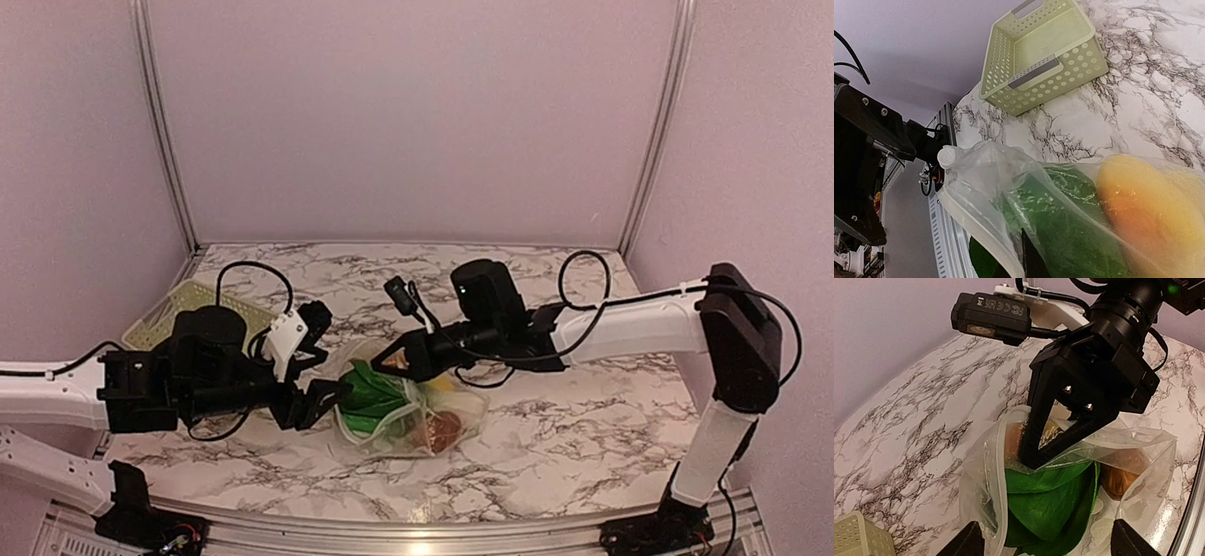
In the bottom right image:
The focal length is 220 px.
how far is the zip-top bag at (1145, 465) off the gripper centerline, left or right?
(1) left by 0.11m (2) right by 0.11m
2
what's the forward distance to the zip-top bag at (1145, 465) from the fingertips along the gripper's pointing direction
(1) 0.19m (2) 0.04m (3) 0.11m (4) 0.07m
3
